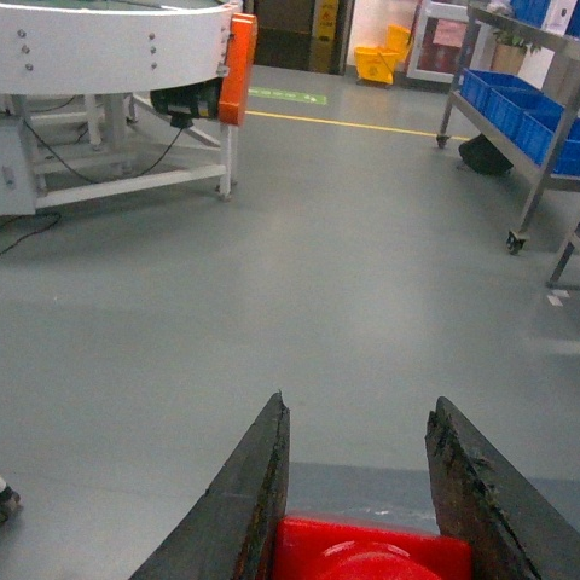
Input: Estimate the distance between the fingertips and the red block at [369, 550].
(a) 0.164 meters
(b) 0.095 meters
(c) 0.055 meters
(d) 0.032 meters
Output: d
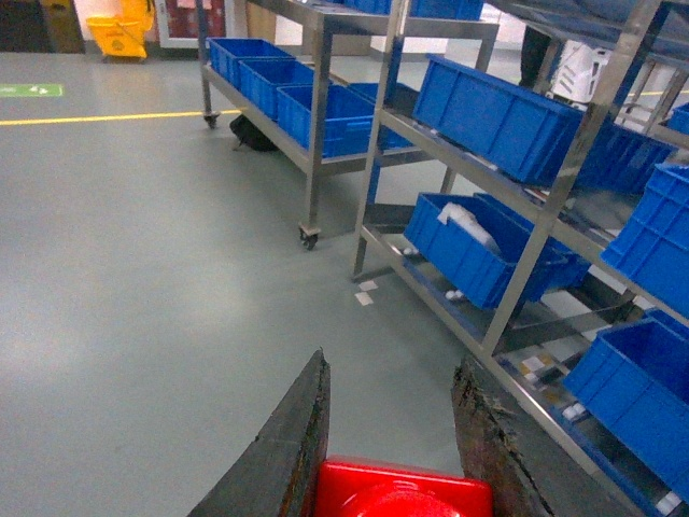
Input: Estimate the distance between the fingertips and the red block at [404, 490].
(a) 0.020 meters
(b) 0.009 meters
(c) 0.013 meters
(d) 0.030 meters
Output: d
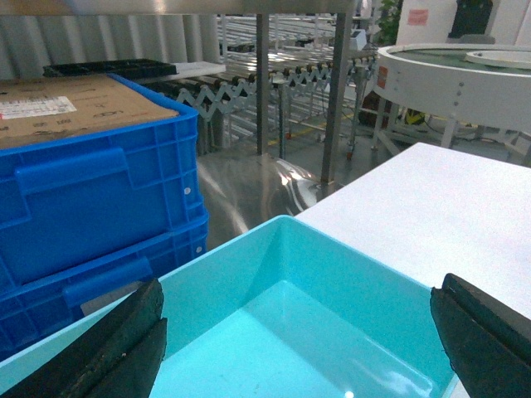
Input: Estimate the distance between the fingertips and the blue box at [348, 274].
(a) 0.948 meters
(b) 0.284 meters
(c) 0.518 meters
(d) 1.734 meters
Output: b
